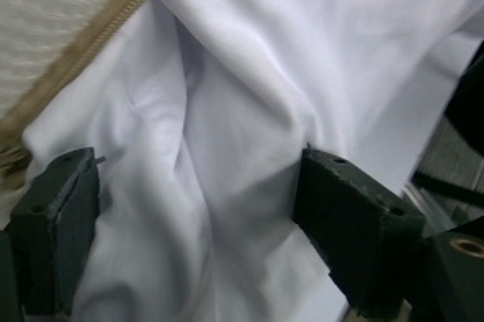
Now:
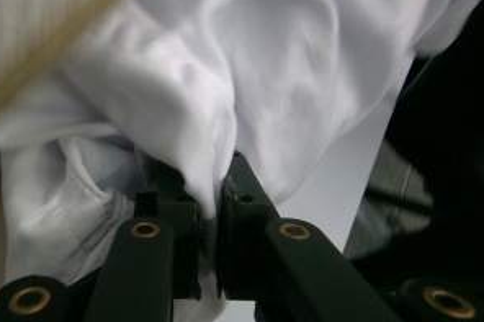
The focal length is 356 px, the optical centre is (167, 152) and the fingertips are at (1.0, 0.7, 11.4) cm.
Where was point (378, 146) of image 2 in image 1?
[434, 122]
